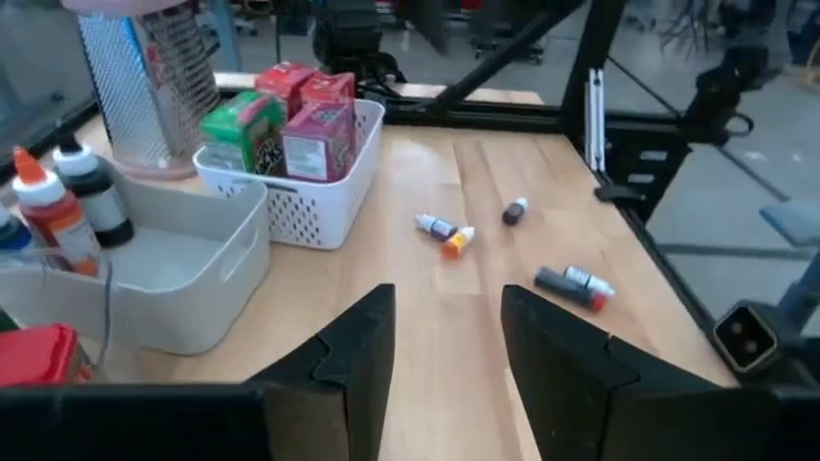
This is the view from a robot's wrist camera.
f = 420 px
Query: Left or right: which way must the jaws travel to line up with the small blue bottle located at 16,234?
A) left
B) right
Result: A) left
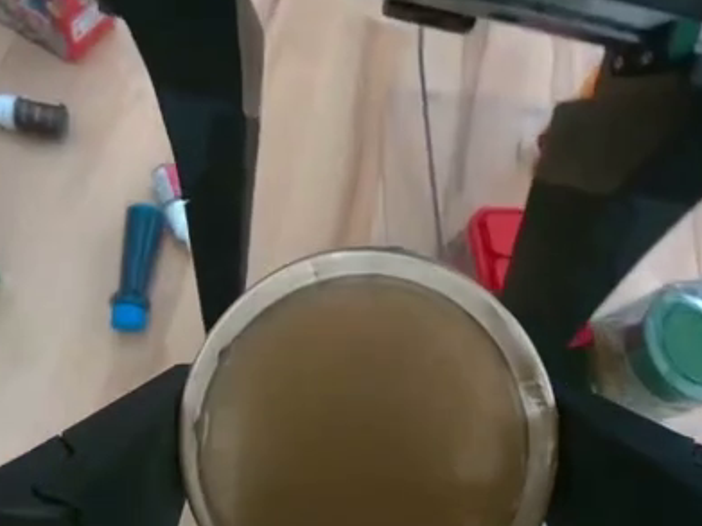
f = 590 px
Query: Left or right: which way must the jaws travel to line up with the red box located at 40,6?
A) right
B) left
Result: B) left
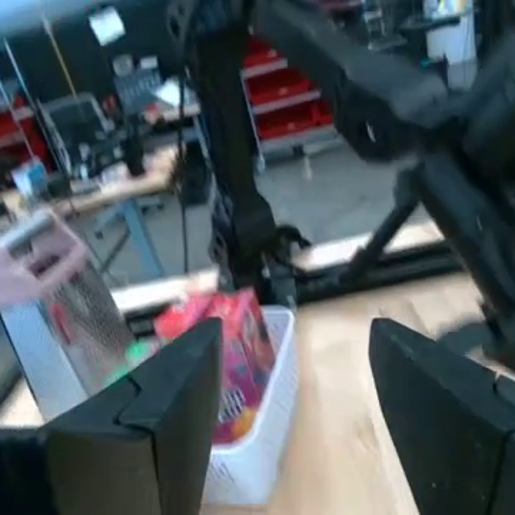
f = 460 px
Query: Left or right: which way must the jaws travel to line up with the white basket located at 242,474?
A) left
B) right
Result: A) left
